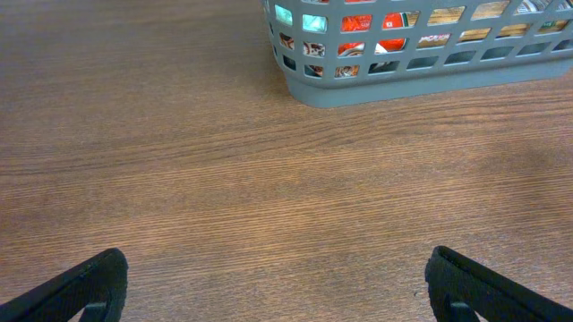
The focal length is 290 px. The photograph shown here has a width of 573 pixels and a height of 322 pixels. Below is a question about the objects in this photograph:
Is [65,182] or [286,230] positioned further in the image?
[65,182]

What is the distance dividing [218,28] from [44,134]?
247 mm

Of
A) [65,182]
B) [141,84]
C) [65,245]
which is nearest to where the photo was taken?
[65,245]

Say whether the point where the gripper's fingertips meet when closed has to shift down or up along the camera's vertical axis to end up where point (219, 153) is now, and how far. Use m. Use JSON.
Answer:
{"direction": "up", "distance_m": 0.041}

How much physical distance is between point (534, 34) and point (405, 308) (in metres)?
0.27

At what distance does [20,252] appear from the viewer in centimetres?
21.4

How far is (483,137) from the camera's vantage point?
0.900ft

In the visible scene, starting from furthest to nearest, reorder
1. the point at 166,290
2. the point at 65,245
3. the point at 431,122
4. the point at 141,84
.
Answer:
the point at 141,84, the point at 431,122, the point at 65,245, the point at 166,290

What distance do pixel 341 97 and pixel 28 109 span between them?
1.099 feet

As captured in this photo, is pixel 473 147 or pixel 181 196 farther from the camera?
pixel 473 147

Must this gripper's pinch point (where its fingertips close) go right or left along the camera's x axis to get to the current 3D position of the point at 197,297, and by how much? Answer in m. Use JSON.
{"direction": "left", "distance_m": 0.059}

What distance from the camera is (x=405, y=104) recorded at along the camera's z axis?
11.97 inches

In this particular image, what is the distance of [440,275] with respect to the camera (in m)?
0.08

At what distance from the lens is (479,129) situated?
11.06 inches

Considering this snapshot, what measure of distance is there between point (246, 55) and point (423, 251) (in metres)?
0.29

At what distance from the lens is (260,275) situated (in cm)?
20.2

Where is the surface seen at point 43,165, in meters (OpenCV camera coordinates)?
(-0.224, 0.003, 0.264)

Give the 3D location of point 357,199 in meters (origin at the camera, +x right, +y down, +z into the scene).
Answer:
(0.057, 0.031, 0.237)

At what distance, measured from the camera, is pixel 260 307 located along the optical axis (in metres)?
0.19

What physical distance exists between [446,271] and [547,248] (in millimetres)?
200

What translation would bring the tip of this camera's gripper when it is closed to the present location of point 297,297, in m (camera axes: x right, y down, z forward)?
(0.008, 0.057, 0.098)

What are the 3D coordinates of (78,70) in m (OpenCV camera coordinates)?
(-0.256, -0.112, 0.352)

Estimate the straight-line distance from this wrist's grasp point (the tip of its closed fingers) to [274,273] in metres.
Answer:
0.12

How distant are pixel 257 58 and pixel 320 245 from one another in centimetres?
24.6

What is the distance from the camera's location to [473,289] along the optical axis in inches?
2.64

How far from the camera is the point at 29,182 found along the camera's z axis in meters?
0.25

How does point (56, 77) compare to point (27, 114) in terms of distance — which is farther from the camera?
point (56, 77)
